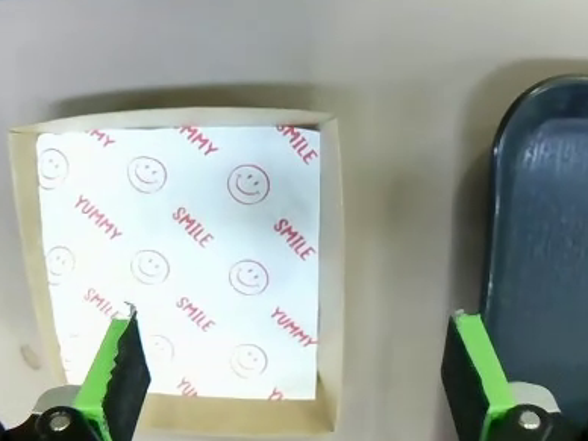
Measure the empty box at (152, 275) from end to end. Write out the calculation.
True size ~ 13.9 cm
Endpoints: (28, 280), (342, 268)
Size in pixels = sqrt((342 - 28)**2 + (280 - 268)**2) = 314 px
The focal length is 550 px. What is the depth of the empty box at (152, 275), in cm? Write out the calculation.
Distance from the camera = focal length * true size / size in pixels = 550 * 13.9 / 314 = 24.3 cm
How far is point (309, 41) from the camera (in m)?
0.22
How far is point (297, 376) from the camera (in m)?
0.25
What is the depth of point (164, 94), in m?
0.23
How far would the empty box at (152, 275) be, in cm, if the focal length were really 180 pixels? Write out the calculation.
Distance from the camera = focal length * true size / size in pixels = 180 * 13.9 / 314 = 8.0 cm
